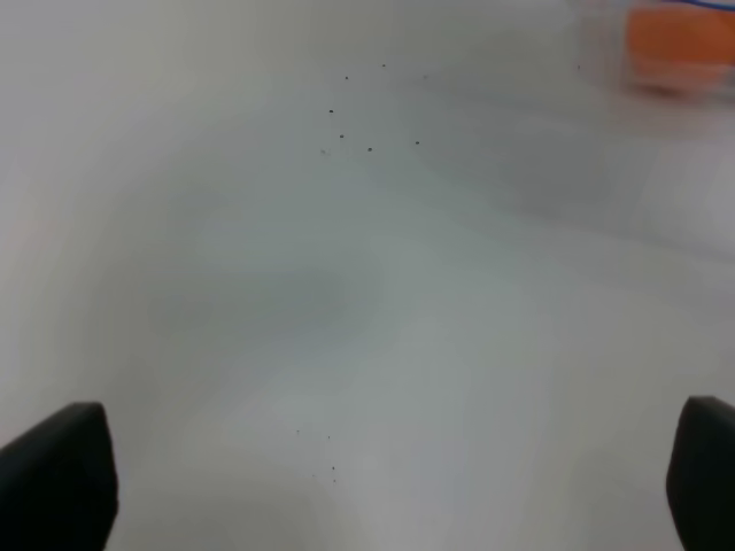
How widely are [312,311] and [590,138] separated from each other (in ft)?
0.74

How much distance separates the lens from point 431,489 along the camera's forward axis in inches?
14.01

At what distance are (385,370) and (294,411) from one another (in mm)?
55

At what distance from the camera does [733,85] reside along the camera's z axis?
496 millimetres

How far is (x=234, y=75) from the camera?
52.0 cm

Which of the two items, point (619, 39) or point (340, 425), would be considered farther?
point (619, 39)

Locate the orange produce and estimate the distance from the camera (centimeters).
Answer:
(679,46), 49.7 centimeters

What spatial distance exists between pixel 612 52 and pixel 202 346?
0.36m

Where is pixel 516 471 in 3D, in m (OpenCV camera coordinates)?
(0.077, 0.102, 0.359)

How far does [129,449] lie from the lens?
37.2 cm

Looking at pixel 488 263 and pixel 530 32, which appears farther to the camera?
pixel 530 32

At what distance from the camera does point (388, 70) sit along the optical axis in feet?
1.70

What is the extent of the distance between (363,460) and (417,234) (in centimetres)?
14.7

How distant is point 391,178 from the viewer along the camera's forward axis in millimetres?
464

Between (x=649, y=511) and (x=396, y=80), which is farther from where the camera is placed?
(x=396, y=80)

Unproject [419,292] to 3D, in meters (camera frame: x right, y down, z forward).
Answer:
(0.032, 0.012, 0.417)

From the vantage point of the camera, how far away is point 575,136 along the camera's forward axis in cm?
47.8

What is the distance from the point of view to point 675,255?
0.42m
